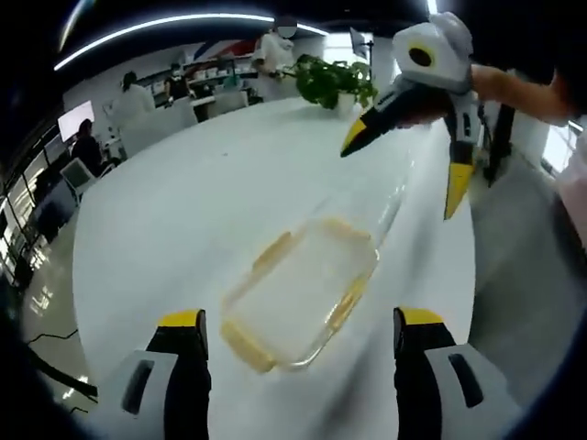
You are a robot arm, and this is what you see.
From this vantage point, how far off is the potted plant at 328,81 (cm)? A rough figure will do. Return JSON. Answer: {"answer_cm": 62}
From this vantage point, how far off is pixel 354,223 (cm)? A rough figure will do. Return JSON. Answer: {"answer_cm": 27}
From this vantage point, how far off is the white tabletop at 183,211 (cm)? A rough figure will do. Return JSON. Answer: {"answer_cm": 31}
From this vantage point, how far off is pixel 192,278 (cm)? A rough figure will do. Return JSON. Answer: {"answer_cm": 21}
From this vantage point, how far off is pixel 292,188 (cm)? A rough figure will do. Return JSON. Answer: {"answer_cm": 34}
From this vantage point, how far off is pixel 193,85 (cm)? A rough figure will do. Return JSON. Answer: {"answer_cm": 330}
